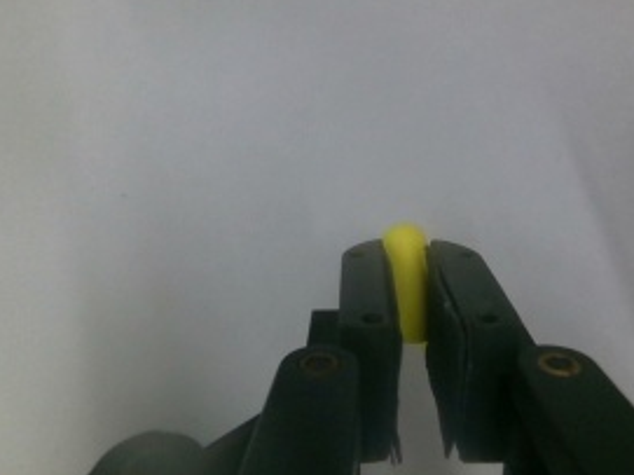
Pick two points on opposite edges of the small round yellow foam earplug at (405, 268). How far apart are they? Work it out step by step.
Physical span ≈ 2.3 cm
Opposite edges: (403, 225), (411, 341)
Apparent span = sqrt((411 - 403)^2 + (341 - 225)^2) = 116 px
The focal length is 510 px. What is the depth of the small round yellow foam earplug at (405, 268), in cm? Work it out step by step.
Distance = focal length * physical span / apparent span = 510 * 2.3 / 116 = 10.1 cm
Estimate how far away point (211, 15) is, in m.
0.17
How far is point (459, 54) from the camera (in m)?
0.16
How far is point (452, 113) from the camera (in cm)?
15.1
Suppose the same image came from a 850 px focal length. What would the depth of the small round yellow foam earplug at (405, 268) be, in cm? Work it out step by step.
Distance = focal length * physical span / apparent span = 850 * 2.3 / 116 = 16.9 cm
